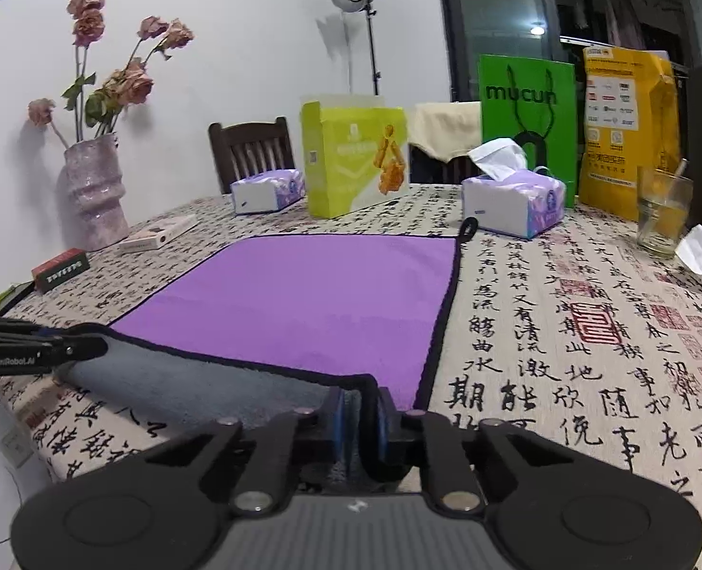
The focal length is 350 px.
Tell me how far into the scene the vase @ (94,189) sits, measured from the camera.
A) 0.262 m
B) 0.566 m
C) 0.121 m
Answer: B
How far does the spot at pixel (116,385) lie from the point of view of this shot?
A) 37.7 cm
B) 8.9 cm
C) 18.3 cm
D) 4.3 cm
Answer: C
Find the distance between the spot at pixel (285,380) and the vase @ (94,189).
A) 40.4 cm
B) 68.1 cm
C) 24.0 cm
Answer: B
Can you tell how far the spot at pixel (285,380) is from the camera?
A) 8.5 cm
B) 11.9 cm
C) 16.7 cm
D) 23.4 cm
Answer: C
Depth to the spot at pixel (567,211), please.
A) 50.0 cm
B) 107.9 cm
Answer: A
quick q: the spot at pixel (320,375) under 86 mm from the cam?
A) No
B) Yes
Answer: A
